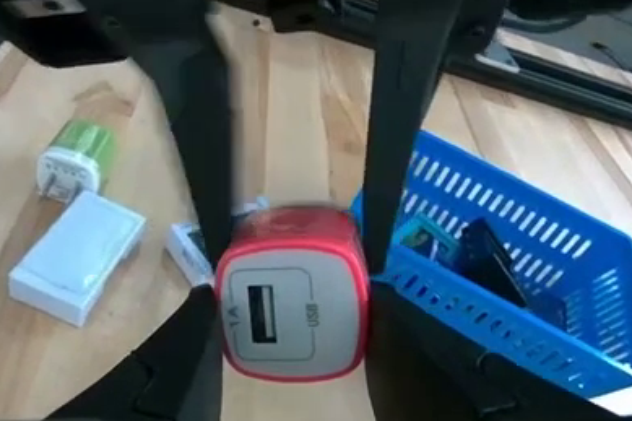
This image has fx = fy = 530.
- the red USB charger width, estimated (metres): 0.028
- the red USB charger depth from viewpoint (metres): 0.098
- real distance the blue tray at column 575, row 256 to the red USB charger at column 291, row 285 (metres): 0.273
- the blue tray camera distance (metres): 0.304
